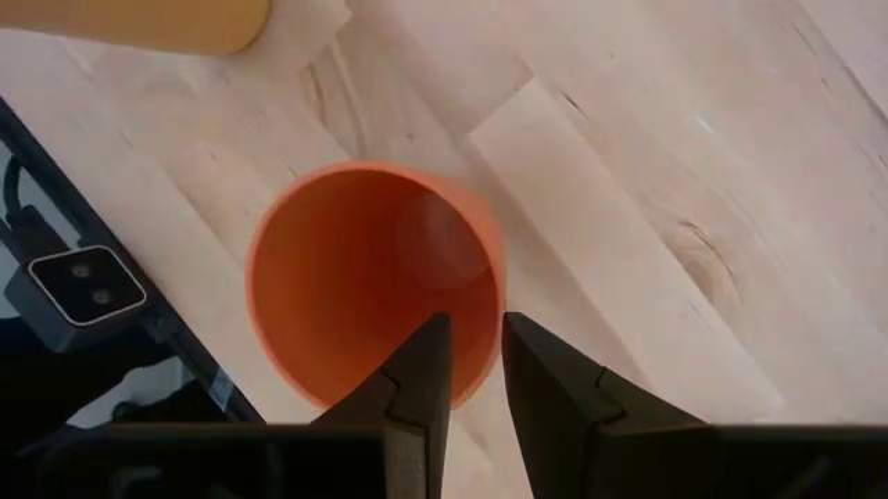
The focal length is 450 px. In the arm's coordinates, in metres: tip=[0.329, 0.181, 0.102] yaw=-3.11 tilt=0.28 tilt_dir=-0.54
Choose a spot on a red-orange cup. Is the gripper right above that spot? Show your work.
Red-orange cup: pixel (369, 264)
Spot straight below the gripper: (519, 243)
Gap right in the picture ≈ -0.061 m
Gap up in the picture ≈ -0.005 m
Picture right, in the arm's axes = (cos(yaw), sin(yaw)) = (cos(-3.11), sin(-3.11)) = (-1.000, -0.032)
Picture up, in the arm's axes = (-sin(yaw), cos(yaw)) = (0.032, -1.000)
Move = gap right × picture right + gap up × picture up = -0.061 × (-1.000, -0.032) + (-0.005) × (0.032, -1.000) = (0.061, 0.007) m
Goal = tip + move = (0.329, 0.181) + (0.061, 0.007) = (0.390, 0.188) m
Distance to move = √(0.061² + 0.007²) = 0.061 m
Lined up (within 0.02 m)? 0.061 ≥ 0.02, so no
